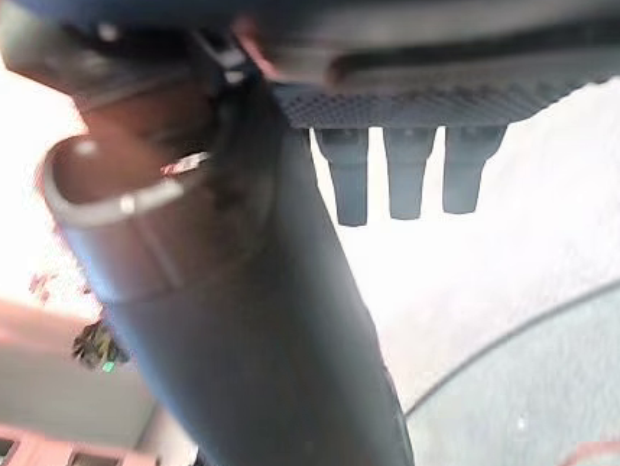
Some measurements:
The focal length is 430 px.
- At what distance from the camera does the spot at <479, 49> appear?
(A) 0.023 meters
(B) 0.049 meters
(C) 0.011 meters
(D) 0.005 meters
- (B)
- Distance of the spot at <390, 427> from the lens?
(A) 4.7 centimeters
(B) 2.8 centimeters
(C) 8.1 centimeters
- (C)
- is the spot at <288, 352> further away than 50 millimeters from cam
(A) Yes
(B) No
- (A)
